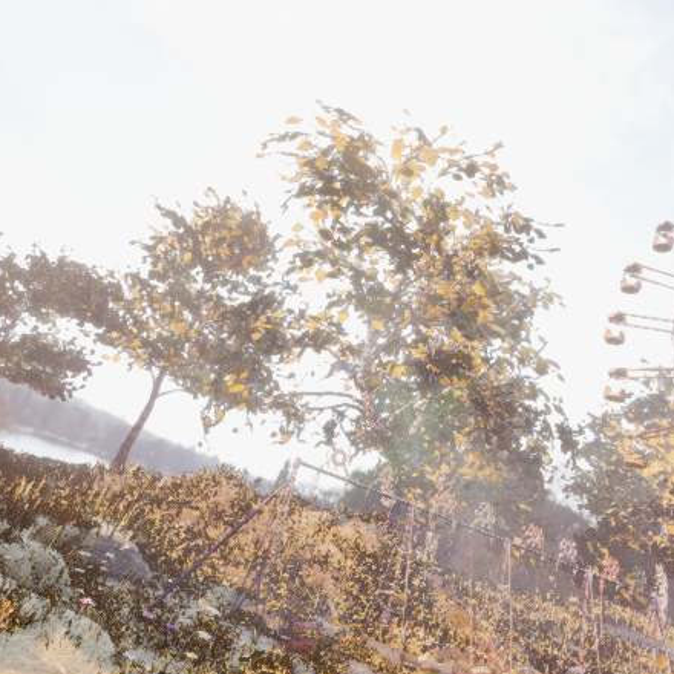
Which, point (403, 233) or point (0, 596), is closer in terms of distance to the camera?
point (0, 596)

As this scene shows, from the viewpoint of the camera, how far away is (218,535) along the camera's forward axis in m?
29.7

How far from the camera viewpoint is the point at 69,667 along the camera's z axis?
8.49m

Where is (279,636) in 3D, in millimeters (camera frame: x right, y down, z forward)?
(-2060, 10733, 18564)

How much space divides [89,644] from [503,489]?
213 ft

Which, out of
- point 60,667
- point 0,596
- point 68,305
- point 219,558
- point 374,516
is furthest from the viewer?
point 68,305

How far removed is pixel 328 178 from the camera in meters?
26.2

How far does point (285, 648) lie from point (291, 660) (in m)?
2.06

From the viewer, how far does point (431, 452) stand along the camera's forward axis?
58.0m

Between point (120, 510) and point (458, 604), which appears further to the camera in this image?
point (458, 604)

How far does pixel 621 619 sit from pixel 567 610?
13088mm

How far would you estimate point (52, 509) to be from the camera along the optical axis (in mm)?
21329

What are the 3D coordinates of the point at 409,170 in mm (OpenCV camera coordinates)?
(4291, -9854, 28082)

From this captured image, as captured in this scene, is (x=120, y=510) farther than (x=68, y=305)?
No

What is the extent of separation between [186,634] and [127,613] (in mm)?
1898

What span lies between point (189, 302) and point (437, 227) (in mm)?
26531

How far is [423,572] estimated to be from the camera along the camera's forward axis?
31360 millimetres

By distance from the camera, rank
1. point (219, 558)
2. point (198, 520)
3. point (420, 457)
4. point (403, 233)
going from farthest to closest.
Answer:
point (420, 457)
point (198, 520)
point (219, 558)
point (403, 233)

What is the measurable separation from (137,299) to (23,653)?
4159cm

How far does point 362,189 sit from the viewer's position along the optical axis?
86.7 ft

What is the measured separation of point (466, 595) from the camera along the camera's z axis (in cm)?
3763

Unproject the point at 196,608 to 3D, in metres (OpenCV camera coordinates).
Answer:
(-5.18, 9.97, 18.96)

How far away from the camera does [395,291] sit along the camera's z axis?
3410 centimetres
